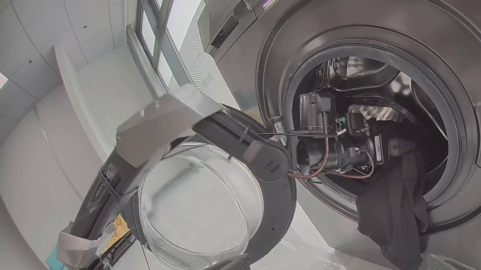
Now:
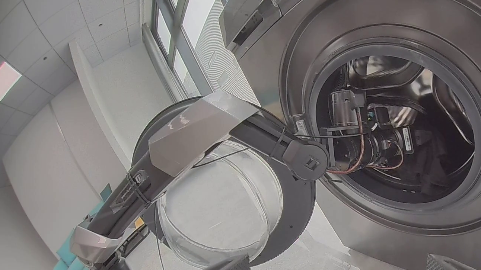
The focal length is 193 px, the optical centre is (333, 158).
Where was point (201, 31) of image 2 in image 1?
[186, 33]
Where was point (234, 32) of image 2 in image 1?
[212, 35]
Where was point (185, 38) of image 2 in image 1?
[170, 40]
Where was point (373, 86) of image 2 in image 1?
[354, 86]
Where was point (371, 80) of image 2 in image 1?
[352, 81]
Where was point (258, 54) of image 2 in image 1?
[235, 56]
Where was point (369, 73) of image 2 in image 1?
[349, 73]
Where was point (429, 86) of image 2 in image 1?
[408, 86]
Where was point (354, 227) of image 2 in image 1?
[340, 227]
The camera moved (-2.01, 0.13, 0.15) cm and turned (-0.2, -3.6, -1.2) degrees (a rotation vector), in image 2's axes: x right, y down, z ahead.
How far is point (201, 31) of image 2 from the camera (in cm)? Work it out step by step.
In image 1: (186, 33)
Lens distortion: too large to triangulate
Depth by eye ~ 159.8 cm
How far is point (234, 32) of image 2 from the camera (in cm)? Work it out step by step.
In image 1: (212, 35)
Lens distortion: too large to triangulate
Depth by eye ~ 32.9 cm
